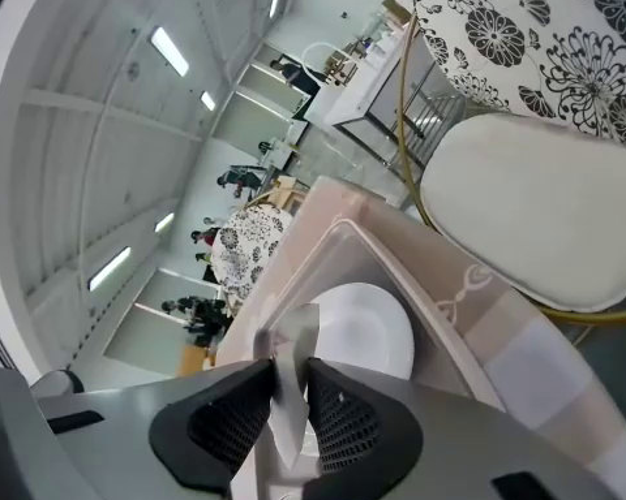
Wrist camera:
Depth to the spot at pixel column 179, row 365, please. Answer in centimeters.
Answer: That's 272.7 cm.
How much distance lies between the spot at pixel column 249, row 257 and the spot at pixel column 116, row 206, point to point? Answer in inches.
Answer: About 116.6 in.
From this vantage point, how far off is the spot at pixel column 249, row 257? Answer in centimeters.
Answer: Close to 70.2 cm.
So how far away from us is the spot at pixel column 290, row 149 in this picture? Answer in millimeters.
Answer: The depth is 4637 mm.
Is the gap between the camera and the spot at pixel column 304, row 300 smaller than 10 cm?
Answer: No
